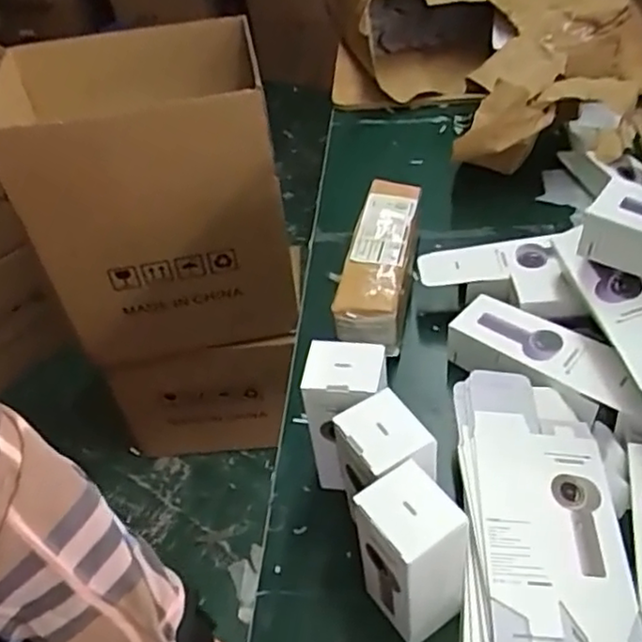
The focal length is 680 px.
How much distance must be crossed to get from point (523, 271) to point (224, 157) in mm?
524

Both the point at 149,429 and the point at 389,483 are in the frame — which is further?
the point at 149,429

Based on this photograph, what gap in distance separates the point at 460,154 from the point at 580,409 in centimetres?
42.9

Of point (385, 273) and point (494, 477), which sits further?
point (385, 273)

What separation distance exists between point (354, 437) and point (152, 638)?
0.773 feet

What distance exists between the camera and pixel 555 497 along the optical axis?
608mm

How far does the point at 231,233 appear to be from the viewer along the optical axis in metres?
1.18

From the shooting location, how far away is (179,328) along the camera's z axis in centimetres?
132.5

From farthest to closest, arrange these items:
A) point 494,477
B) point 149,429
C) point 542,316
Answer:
point 149,429 → point 542,316 → point 494,477

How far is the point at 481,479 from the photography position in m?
0.62

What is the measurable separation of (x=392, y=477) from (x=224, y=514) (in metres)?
1.11

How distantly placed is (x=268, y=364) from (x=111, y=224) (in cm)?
43.1

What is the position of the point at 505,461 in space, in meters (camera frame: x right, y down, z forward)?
(0.174, 0.133, 0.634)

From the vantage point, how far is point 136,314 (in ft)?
4.24

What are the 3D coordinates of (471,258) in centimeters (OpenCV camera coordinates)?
(18.9, -7.9, 85.3)

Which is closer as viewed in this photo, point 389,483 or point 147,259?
point 389,483

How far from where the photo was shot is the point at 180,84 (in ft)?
4.32

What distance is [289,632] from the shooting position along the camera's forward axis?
2.020 ft

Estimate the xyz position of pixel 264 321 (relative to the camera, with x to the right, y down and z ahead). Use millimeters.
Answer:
(-108, 2, 1305)

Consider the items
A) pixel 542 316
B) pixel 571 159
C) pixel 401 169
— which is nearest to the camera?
pixel 542 316

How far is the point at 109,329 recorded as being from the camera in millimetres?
1330

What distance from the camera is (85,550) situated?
1.133ft

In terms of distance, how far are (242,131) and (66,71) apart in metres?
0.52
